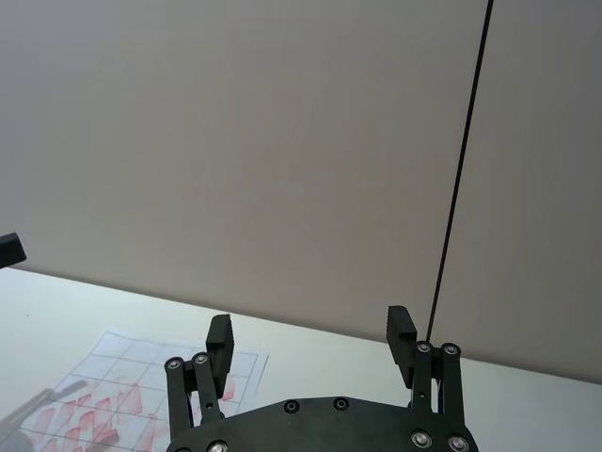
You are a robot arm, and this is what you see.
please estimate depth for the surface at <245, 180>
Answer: about 41.8 centimetres
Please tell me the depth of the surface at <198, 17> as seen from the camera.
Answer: about 36.1 centimetres
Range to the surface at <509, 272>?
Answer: about 37.5 centimetres
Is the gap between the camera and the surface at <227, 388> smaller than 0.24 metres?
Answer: no
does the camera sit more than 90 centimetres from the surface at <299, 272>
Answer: no
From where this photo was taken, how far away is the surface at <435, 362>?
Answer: about 14.1 centimetres
